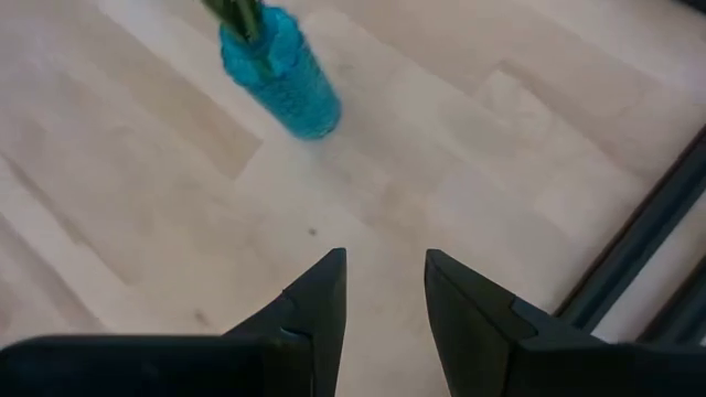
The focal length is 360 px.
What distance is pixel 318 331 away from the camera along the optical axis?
6.2 centimetres

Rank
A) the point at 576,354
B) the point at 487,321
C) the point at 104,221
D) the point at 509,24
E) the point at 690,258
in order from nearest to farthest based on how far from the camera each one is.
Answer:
1. the point at 576,354
2. the point at 487,321
3. the point at 690,258
4. the point at 509,24
5. the point at 104,221

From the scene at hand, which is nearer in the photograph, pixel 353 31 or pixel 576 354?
pixel 576 354

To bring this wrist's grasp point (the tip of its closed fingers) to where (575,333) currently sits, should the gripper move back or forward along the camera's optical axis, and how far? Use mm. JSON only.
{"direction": "back", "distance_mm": 49}

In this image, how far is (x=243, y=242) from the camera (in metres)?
0.32

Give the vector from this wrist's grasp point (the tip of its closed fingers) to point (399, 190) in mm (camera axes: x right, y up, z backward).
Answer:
(28, 27, -195)

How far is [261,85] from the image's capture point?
218 mm

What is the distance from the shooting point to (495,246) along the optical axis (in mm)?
286

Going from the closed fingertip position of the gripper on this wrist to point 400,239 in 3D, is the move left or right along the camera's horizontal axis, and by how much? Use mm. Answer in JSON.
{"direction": "right", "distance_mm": 29}

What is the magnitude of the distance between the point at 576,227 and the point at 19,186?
538 mm

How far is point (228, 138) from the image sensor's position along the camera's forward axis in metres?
0.34

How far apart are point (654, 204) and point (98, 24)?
1.792 ft

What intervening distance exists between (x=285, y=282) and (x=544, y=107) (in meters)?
0.27

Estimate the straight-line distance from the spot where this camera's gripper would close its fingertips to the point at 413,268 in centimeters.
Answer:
19.4

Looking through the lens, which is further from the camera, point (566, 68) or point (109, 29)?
point (109, 29)

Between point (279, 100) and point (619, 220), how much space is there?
271 mm

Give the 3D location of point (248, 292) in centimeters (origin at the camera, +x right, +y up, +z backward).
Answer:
(-9.4, -8.3, -31.6)

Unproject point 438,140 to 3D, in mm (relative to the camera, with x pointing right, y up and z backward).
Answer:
(72, 51, -304)

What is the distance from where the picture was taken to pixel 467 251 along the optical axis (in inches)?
11.41

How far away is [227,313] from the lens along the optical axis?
1.040ft

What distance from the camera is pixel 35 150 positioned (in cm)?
37.3

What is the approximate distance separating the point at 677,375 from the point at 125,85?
446 millimetres

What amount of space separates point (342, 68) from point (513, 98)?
0.498 ft

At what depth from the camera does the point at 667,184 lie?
261 millimetres

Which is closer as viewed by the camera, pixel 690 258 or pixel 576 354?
pixel 576 354

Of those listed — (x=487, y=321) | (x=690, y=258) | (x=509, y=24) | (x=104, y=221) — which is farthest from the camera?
(x=104, y=221)

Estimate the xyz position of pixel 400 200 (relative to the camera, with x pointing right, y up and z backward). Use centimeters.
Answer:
(4.0, 0.0, -30.4)
